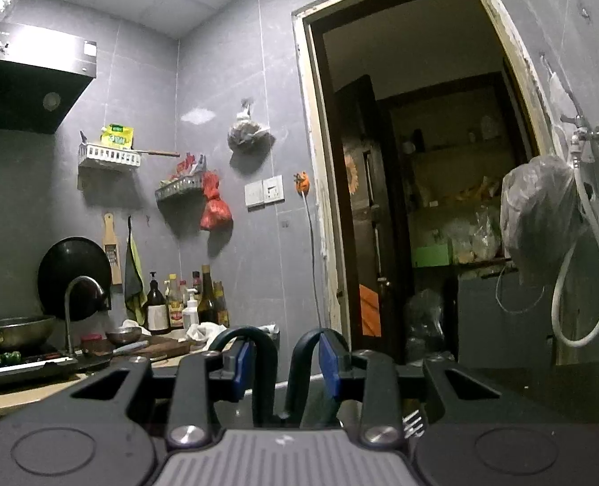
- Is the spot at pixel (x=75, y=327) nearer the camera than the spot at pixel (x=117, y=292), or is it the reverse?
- The spot at pixel (x=75, y=327) is closer to the camera.
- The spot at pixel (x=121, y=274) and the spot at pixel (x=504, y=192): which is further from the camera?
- The spot at pixel (x=121, y=274), I'd say.
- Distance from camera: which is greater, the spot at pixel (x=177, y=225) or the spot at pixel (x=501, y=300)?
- The farther one is the spot at pixel (x=177, y=225).
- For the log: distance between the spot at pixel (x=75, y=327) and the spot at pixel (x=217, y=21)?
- Around 1.59 m, point to point.
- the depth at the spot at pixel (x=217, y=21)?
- Roughly 1.41 m from the viewpoint.
